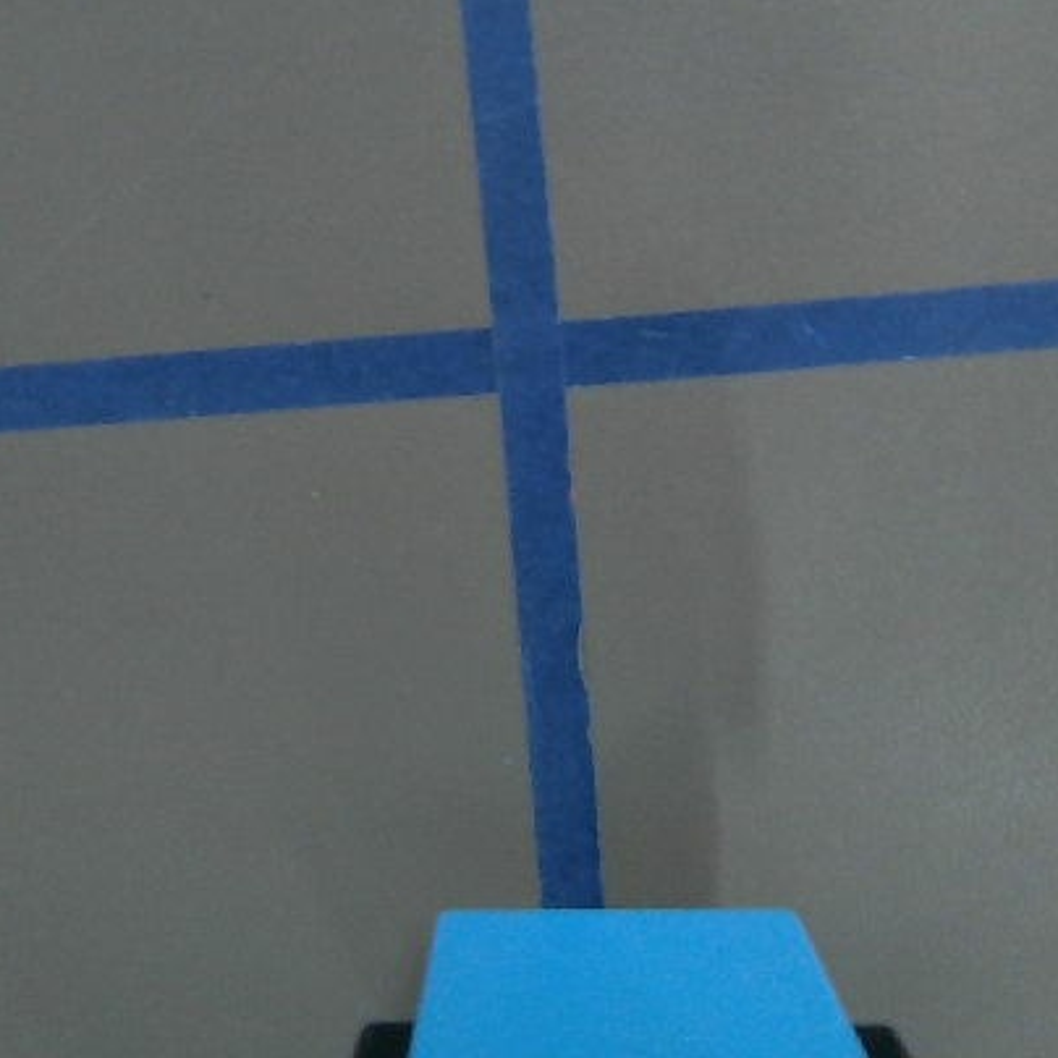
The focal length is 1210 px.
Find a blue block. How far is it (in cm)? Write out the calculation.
Pixel: (525, 980)
Opposite edges: (428, 983), (828, 983)
Apparent span = 828 − 428 = 400 px
Physical span ≈ 4.7 cm
Distance = focal length × physical span / apparent span = 1210 × 4.7 / 400 = 14.2 cm
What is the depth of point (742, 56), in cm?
17.4
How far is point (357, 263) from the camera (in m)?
0.179
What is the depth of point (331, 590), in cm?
18.5
